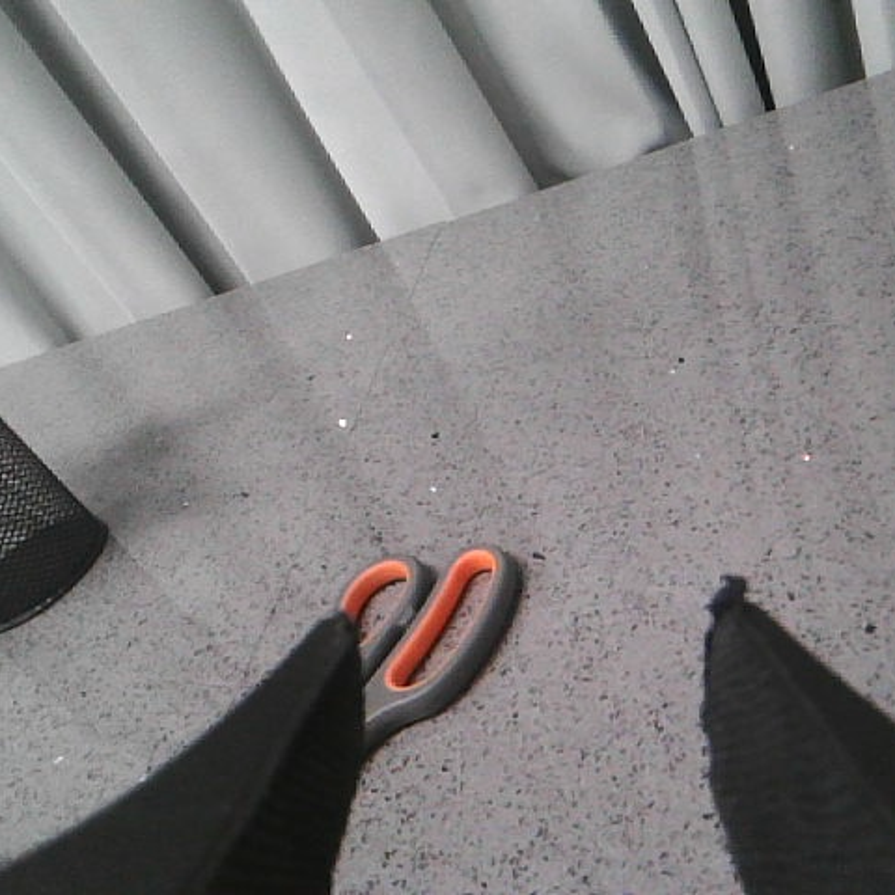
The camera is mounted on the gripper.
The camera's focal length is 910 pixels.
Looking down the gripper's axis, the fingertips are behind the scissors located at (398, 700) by 157 millimetres.
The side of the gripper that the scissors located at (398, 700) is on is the left.
